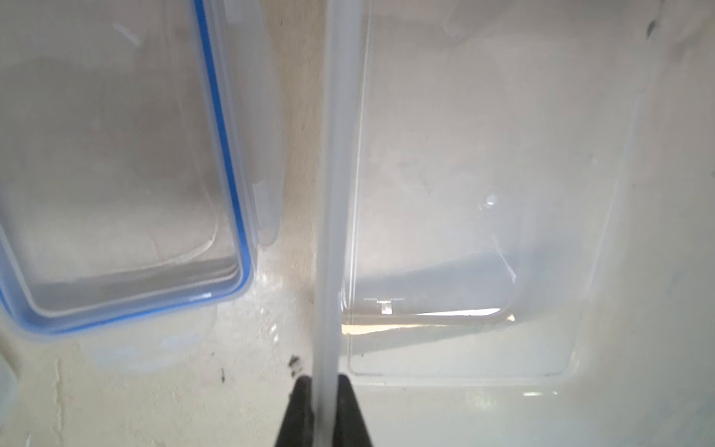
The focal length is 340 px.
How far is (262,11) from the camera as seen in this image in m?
0.10

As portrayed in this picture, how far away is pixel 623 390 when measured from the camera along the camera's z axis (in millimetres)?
210

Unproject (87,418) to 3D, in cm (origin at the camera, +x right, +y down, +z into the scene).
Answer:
(-11.4, 7.7, 13.7)

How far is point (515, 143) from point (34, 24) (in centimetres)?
16.3

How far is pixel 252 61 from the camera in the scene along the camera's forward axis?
0.329ft

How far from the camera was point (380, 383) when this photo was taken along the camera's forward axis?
166 millimetres

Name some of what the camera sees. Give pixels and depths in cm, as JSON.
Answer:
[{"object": "translucent rectangular plastic tub", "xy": [483, 114], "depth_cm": 13.2}]

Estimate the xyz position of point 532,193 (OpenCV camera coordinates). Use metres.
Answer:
(0.072, -0.013, 0.149)

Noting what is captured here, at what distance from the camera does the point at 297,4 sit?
98 millimetres

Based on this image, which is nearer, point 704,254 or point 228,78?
point 228,78

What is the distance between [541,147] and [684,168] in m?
0.07

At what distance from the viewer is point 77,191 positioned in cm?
10.1

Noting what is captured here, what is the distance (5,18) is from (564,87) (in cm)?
18.3

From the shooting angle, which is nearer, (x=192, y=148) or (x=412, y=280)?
(x=192, y=148)

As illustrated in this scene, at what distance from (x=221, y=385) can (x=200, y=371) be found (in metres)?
0.01

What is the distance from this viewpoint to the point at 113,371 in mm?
131

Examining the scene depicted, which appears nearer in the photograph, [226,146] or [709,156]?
[226,146]

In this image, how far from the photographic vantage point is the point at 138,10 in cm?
8.7
